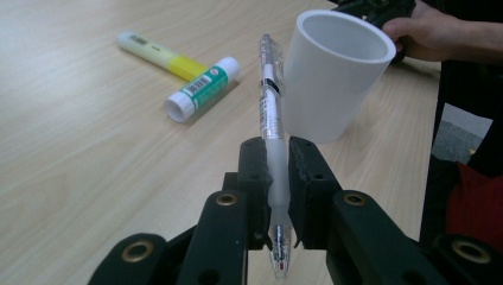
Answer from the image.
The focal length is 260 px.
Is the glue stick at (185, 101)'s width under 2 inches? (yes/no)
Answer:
Yes
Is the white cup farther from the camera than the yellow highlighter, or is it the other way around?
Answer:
The yellow highlighter
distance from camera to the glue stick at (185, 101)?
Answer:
9.1 inches
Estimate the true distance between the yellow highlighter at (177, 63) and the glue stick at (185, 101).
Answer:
2.8 inches
